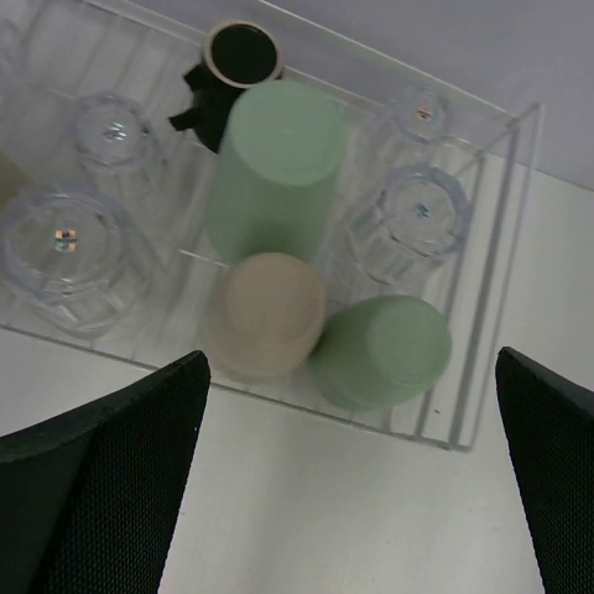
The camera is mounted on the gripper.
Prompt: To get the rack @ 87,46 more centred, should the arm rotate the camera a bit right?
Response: no

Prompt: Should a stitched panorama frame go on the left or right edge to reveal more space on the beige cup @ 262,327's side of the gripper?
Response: left

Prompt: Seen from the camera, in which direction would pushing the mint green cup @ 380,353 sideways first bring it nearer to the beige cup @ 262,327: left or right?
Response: left

